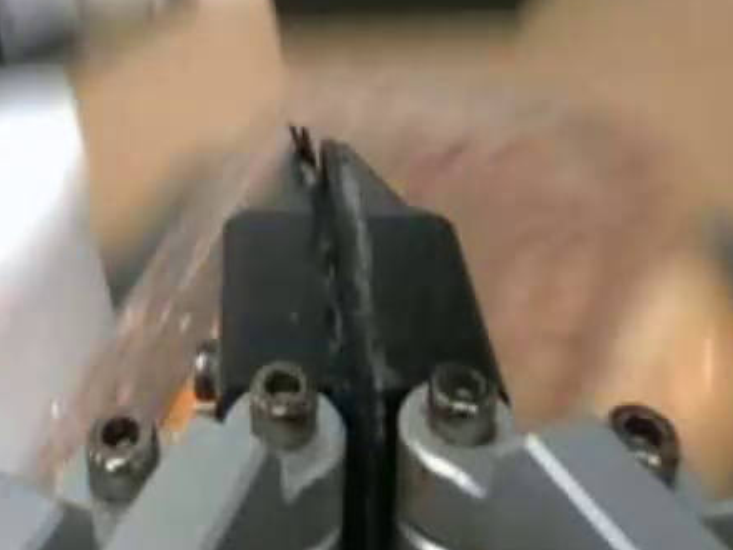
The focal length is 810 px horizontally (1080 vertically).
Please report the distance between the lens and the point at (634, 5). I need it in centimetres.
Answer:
~47.5 cm
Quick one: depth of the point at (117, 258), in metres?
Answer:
~0.447 m
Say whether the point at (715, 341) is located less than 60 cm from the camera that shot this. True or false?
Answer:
True
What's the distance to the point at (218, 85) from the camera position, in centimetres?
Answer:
~57.2 cm
